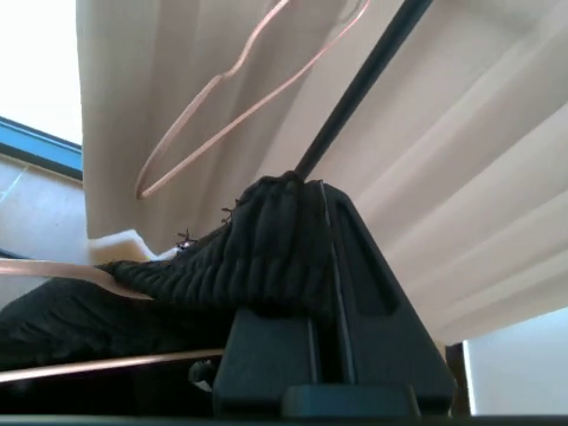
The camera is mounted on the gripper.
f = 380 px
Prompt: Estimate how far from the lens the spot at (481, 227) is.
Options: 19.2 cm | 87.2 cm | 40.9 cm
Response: 87.2 cm

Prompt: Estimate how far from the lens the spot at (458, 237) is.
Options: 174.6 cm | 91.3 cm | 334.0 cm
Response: 91.3 cm

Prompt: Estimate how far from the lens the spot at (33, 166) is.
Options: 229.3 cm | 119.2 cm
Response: 119.2 cm

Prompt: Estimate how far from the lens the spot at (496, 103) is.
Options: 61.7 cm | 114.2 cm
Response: 61.7 cm

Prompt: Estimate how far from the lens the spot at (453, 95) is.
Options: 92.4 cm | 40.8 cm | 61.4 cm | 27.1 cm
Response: 61.4 cm

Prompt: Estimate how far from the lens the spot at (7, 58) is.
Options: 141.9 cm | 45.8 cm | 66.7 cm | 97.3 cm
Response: 97.3 cm

